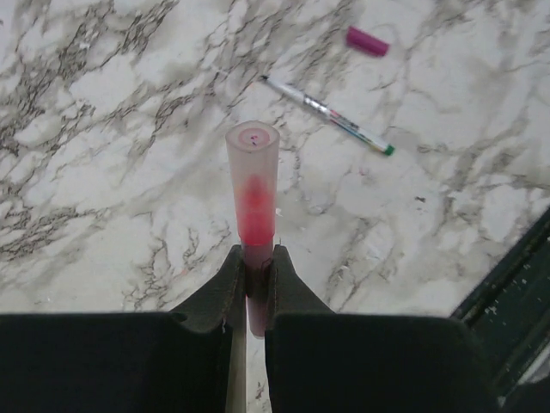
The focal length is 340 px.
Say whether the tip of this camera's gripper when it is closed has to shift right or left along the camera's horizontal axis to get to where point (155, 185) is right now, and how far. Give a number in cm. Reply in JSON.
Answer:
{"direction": "left", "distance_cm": 9.9}

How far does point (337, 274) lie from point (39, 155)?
0.902ft

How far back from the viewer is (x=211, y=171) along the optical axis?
0.965ft

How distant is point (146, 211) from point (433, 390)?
0.287 m

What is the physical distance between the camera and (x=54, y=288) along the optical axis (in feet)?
0.906

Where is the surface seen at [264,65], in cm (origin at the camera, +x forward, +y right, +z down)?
(30.5, -1.2, -13.2)

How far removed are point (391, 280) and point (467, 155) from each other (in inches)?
5.44

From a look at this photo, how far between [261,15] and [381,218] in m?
0.216

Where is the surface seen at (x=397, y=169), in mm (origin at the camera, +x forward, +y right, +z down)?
(308, 110, -38)

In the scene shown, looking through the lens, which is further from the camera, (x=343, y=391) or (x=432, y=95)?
(x=432, y=95)

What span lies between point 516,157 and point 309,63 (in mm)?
216

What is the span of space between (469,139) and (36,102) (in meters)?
0.391

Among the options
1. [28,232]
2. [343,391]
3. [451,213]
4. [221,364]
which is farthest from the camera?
[451,213]

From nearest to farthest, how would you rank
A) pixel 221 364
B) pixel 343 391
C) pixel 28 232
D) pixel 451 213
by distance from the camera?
pixel 343 391 < pixel 221 364 < pixel 28 232 < pixel 451 213

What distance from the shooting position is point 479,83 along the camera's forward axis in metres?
0.321

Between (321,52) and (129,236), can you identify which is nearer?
(129,236)

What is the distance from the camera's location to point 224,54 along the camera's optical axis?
30.3 centimetres

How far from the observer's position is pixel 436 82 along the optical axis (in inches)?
12.51

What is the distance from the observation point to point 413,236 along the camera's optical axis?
0.999 feet

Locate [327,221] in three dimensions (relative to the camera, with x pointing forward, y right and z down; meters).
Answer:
(0.299, 0.044, 0.010)

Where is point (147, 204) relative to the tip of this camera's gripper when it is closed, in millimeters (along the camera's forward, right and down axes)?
(138, -105, -24)

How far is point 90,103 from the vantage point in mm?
290

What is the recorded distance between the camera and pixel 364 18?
0.317 metres

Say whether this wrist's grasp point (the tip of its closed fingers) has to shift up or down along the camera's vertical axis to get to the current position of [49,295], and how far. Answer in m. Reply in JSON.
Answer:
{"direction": "down", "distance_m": 0.051}

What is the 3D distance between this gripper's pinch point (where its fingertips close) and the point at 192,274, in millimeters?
156

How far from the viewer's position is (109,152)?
288 millimetres
